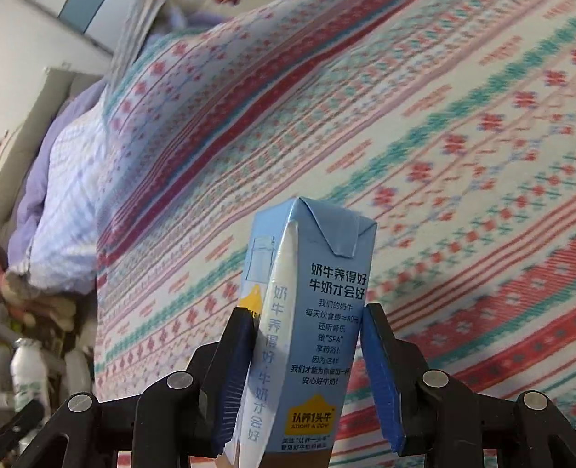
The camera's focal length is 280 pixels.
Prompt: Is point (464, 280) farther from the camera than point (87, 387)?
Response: Nope.

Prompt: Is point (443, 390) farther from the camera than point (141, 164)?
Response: Nope.

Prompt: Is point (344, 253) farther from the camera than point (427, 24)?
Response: Nope.

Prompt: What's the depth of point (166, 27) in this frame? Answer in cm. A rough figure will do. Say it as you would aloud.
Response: Thirty centimetres.

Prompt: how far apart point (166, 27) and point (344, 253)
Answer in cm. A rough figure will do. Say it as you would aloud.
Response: Thirty-five centimetres.

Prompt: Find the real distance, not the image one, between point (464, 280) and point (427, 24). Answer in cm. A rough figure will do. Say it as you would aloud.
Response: Twenty-two centimetres.

